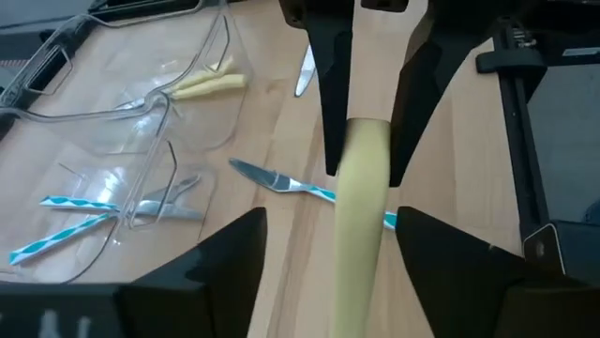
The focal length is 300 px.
- end effector advance needed to reach the blue-handled knife at (x=282, y=181) (inches): 7
- L/R of the blue-handled knife at (x=282, y=181) w.r.t. gripper: left
